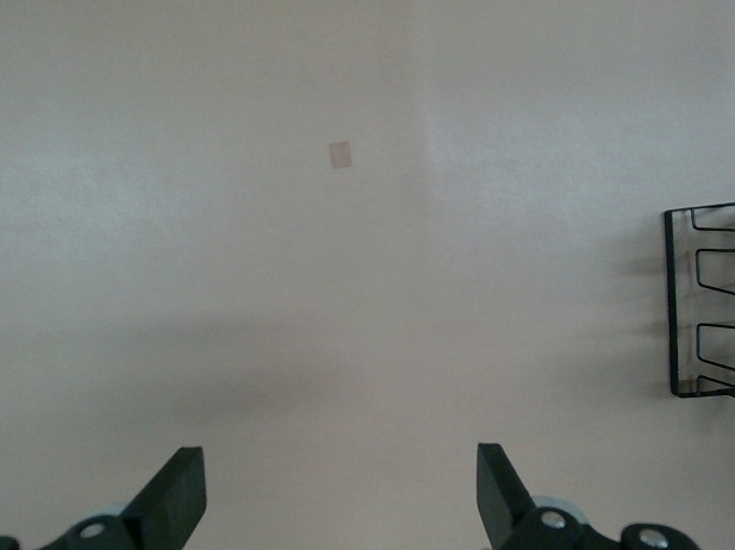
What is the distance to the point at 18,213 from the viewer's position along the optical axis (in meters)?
0.550

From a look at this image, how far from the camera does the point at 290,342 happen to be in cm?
55.6

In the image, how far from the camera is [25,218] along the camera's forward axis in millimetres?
551

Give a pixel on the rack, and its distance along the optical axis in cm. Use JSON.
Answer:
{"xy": [702, 304], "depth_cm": 54.2}

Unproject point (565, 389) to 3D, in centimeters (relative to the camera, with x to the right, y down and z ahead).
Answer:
(24.0, 13.9, 55.3)

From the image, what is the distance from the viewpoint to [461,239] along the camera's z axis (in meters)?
0.543

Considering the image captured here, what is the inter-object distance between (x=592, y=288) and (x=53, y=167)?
0.656 m

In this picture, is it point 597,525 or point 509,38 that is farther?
point 597,525

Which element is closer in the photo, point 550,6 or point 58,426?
point 550,6

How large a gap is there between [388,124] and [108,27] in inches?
13.43

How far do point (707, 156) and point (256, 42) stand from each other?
0.539m

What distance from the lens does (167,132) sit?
0.540m

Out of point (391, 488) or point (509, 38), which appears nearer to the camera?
point (509, 38)

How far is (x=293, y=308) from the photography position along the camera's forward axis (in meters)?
0.553

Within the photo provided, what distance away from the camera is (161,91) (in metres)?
0.537

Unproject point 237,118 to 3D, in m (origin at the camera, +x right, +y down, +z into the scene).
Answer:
(-0.151, -0.182, 0.537)

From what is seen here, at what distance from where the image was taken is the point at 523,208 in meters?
0.539

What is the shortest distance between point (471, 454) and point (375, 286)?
23.8cm
